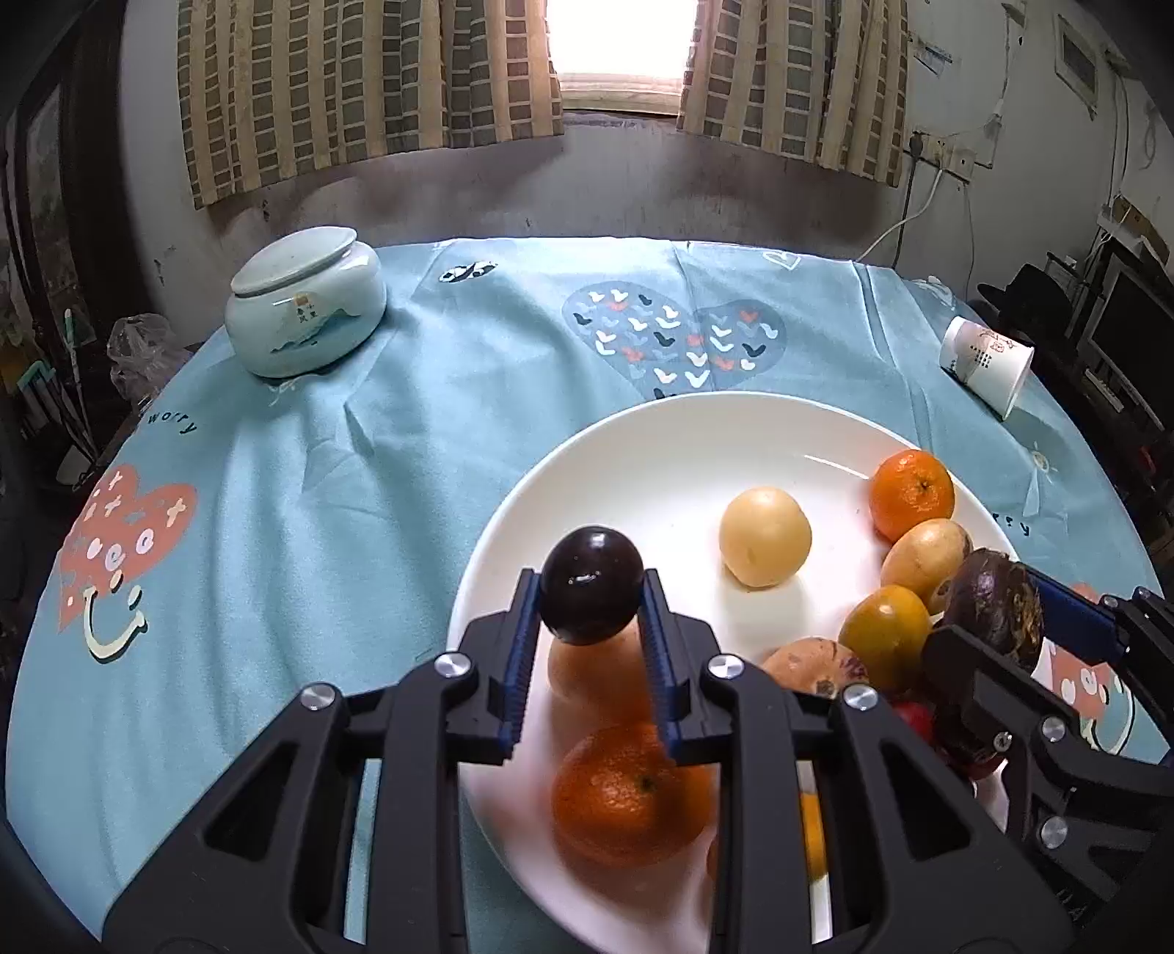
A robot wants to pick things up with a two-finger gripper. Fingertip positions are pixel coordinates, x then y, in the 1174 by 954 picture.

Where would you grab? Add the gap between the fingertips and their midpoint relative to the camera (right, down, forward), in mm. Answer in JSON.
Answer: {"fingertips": [[696, 517], [816, 589]], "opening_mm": 61, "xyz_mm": [71, 37, 176]}

